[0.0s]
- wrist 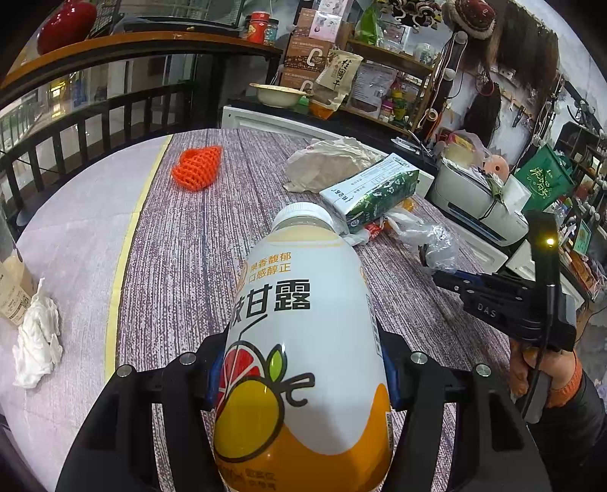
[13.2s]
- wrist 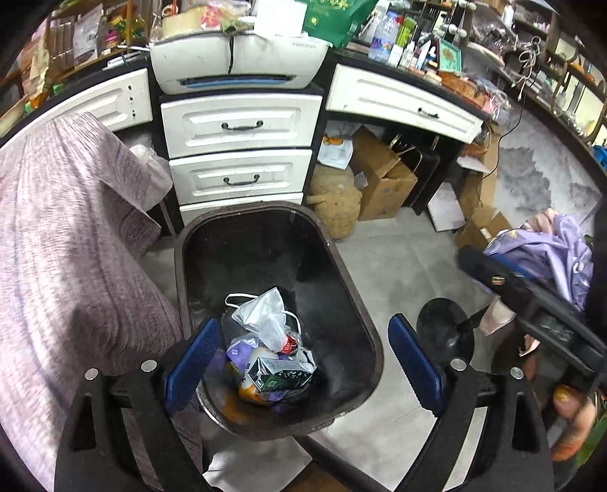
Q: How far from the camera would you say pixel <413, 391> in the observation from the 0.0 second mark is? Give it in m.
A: About 0.061 m from the camera.
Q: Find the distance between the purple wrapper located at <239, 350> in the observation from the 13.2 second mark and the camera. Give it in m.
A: Maybe 0.437 m.
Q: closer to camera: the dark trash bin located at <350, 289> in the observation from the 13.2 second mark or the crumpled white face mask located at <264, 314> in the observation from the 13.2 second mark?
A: The dark trash bin is the nearer one.
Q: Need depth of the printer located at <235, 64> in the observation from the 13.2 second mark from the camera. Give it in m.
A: I'd say 0.368 m.
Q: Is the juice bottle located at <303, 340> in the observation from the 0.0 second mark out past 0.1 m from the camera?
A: Nope
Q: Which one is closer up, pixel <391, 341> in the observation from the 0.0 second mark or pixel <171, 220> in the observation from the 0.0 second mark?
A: Going with pixel <391, 341> in the observation from the 0.0 second mark.
